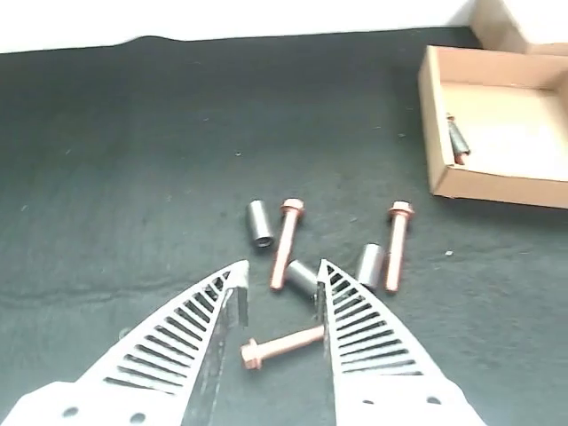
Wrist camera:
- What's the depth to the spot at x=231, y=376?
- Somewhere near 26cm.
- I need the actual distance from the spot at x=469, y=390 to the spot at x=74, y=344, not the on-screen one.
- 26cm or so.
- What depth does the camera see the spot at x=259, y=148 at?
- Approximately 36cm.
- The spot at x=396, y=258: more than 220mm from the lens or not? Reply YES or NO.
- YES
